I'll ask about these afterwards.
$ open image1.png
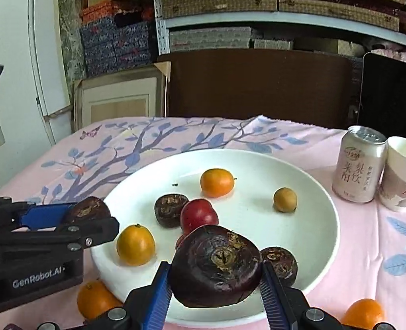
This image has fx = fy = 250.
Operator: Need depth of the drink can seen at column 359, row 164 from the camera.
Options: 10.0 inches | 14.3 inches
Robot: 10.0 inches
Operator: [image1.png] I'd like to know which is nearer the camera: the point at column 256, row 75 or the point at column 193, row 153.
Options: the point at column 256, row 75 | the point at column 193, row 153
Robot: the point at column 193, row 153
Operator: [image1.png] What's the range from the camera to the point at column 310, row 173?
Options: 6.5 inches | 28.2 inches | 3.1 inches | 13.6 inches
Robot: 13.6 inches
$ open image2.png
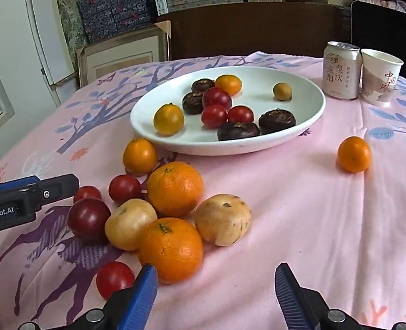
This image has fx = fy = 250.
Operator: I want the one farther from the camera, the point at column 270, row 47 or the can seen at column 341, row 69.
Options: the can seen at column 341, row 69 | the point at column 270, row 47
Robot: the point at column 270, row 47
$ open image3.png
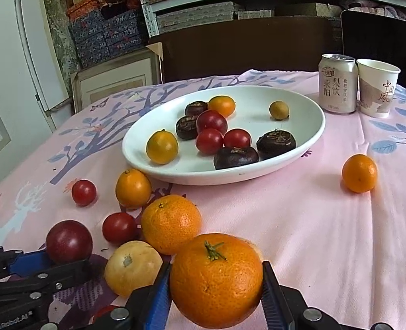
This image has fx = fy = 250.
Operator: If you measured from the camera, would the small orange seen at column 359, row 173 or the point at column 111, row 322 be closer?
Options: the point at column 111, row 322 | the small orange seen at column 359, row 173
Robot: the point at column 111, row 322
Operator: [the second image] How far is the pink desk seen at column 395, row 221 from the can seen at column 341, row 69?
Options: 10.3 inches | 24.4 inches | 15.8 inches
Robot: 10.3 inches
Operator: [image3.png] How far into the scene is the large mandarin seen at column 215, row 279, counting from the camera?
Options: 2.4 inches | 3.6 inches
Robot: 3.6 inches
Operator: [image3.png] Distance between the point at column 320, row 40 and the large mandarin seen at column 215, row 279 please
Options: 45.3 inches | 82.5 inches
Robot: 45.3 inches
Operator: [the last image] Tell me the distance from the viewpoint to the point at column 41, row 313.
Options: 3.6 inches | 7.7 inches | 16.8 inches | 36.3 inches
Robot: 3.6 inches
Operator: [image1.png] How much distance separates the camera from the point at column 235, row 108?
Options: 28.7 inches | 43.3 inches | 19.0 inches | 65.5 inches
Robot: 43.3 inches
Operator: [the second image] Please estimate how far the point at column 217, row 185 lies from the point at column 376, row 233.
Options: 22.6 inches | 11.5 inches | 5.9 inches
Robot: 5.9 inches
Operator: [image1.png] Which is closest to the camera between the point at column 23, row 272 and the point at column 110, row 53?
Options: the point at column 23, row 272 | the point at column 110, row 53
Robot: the point at column 23, row 272
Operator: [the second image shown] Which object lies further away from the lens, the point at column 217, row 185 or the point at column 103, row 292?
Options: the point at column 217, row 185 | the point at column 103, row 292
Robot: the point at column 217, row 185
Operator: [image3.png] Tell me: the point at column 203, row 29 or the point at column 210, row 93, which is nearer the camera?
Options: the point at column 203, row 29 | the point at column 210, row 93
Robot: the point at column 210, row 93
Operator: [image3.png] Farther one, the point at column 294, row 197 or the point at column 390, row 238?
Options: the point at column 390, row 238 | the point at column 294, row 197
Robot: the point at column 294, row 197
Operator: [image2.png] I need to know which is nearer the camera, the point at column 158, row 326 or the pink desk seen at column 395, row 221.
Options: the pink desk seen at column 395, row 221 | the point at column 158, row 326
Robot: the point at column 158, row 326
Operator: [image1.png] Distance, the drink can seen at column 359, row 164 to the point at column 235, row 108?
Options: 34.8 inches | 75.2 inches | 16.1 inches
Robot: 34.8 inches
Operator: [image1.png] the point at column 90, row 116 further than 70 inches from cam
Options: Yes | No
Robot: No
